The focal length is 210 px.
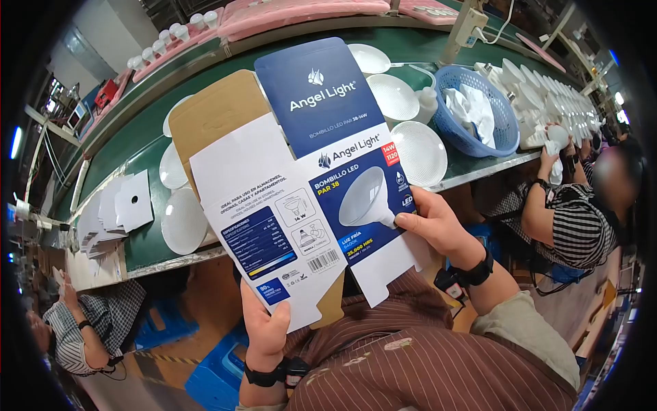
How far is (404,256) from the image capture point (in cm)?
27.5

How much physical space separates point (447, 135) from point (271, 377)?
2.043 feet

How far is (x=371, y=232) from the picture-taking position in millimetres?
256

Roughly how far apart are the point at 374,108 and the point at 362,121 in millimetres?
28

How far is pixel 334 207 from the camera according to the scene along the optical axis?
236 mm

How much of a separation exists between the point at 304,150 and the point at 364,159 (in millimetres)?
72

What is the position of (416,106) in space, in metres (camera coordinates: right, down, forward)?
(0.170, -0.206, 0.352)

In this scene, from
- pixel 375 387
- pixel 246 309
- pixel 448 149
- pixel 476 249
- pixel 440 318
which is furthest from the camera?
pixel 448 149

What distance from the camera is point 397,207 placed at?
0.26m

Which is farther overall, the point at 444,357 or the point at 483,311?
the point at 483,311

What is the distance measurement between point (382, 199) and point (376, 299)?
5.35 inches

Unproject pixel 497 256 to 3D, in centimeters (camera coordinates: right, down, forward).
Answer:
(70.8, 19.0, 66.5)

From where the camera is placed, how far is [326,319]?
0.26 metres

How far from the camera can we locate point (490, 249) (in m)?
0.72

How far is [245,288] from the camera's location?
0.23 metres

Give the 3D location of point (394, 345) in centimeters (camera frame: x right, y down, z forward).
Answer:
(8.6, 17.5, 22.6)

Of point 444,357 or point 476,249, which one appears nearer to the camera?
point 444,357

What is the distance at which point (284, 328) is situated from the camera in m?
0.22

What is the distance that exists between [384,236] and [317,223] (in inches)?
3.60

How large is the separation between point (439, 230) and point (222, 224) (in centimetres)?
25.9

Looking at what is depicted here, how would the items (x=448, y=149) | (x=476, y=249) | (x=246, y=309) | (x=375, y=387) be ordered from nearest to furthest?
(x=375, y=387), (x=246, y=309), (x=476, y=249), (x=448, y=149)

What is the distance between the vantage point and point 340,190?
23.5cm

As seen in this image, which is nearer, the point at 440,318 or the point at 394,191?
the point at 394,191
